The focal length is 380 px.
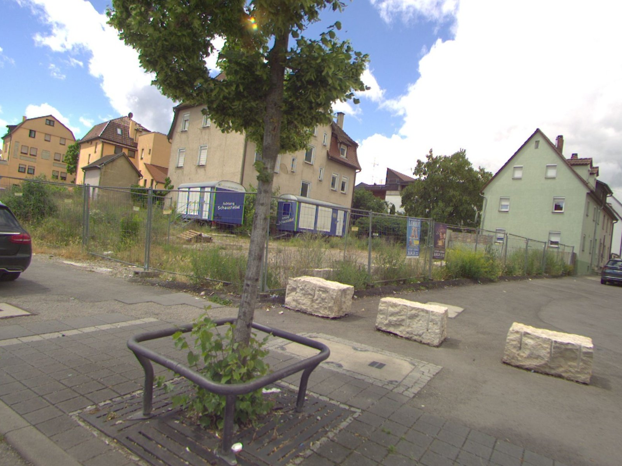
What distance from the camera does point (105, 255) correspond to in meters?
11.3

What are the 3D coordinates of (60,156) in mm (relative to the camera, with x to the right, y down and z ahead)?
(-46120, -13479, 73346)

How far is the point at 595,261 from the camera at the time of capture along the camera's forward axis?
31630 millimetres

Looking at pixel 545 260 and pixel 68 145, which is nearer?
pixel 545 260

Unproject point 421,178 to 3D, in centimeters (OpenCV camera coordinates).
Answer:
(1273, -600, 4390)

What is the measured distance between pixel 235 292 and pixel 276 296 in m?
0.81

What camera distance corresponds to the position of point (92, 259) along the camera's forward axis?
1084 centimetres

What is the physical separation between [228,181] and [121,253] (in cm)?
1308

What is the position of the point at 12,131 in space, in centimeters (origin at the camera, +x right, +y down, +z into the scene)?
(-5294, -1731, 7119)

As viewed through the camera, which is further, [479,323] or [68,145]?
[68,145]

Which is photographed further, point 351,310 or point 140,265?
point 140,265

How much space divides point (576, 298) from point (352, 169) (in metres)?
25.0

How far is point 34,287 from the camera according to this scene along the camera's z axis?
690 cm

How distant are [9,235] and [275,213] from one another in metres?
5.75

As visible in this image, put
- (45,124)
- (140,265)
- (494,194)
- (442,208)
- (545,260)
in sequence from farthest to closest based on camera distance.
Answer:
(45,124) → (442,208) → (494,194) → (545,260) → (140,265)

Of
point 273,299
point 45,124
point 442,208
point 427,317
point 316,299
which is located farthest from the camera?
point 45,124

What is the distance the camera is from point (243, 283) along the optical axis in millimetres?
7378

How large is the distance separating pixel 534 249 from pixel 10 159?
80.2 metres

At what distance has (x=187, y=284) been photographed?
26.0 ft

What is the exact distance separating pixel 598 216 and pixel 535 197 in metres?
6.13

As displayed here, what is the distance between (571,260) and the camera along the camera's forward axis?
25.9 metres

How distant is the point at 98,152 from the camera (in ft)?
192

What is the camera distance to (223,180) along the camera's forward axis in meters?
28.6
